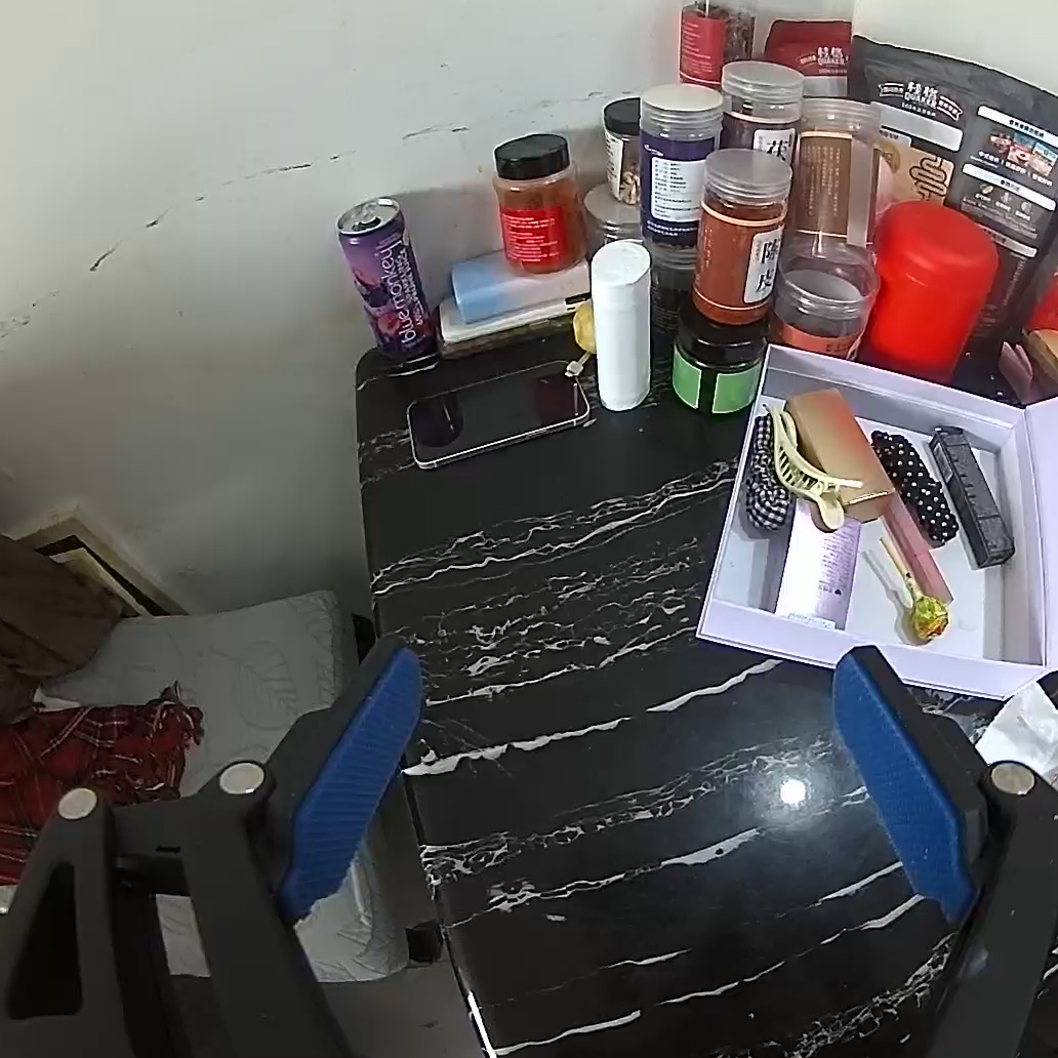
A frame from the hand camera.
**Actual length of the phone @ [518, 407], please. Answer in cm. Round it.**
14 cm

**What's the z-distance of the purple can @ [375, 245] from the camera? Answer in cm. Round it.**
44 cm

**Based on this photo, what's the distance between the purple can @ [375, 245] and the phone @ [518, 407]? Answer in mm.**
177 mm

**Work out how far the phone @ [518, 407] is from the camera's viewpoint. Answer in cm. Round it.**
50 cm

